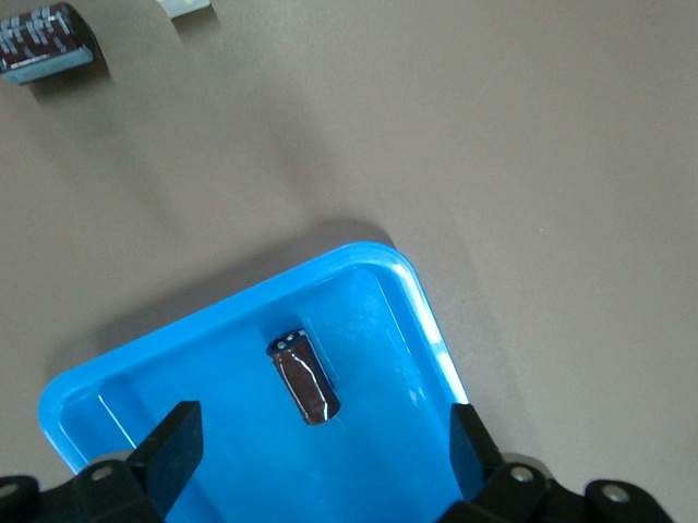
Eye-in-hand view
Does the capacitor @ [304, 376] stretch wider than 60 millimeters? no
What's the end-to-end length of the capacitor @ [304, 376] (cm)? 6.6 centimeters
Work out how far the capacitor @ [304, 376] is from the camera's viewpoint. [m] 0.279 meters
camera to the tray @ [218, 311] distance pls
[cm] 26.0 centimeters
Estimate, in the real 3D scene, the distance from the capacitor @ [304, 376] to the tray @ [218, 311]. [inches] 2.8 inches
